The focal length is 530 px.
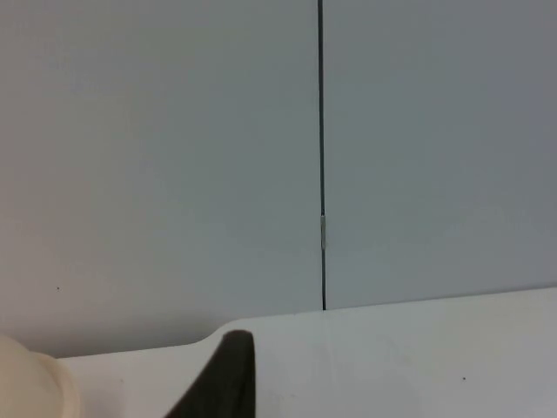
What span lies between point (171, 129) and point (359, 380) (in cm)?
32.3

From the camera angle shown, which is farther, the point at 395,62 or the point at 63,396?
the point at 395,62

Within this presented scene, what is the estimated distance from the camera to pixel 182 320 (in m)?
0.64

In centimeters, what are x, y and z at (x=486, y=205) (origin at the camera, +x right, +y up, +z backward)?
(22.2, 2.0, -56.6)

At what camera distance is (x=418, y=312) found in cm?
64.1

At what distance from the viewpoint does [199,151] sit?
48.8 centimetres

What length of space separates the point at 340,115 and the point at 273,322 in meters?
0.28

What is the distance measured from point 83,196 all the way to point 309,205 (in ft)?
0.72

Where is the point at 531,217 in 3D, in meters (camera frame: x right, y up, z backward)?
(0.277, 0.007, -0.585)

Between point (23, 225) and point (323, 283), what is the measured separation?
1.066 feet

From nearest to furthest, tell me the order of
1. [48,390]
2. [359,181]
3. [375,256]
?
[48,390]
[359,181]
[375,256]

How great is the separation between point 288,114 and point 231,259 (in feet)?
0.61

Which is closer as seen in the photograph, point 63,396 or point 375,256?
point 63,396

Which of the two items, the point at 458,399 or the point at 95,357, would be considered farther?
the point at 95,357

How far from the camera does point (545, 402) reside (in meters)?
0.53

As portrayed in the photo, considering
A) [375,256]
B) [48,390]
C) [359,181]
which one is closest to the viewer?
[48,390]

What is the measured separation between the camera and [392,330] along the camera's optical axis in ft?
2.04

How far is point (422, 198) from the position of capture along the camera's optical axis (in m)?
0.55

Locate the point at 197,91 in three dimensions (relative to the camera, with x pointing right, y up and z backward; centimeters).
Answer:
(-6.8, 11.2, -45.1)

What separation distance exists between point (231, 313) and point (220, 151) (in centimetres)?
22.8

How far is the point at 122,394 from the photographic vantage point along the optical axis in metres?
0.57

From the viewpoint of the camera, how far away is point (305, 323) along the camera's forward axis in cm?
63.6

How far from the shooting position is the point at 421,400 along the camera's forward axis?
543mm
